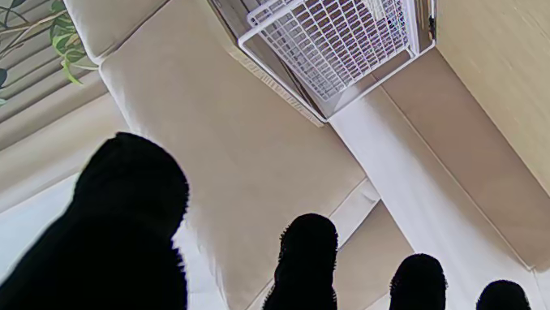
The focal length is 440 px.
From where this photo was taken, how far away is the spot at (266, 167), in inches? 22.6in
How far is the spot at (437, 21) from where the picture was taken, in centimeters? 36.3cm
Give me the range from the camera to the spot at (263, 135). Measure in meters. 0.580m
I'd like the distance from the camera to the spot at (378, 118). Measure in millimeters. 519mm
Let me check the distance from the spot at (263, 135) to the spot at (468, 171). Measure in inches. 10.2in
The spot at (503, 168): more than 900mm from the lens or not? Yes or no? no
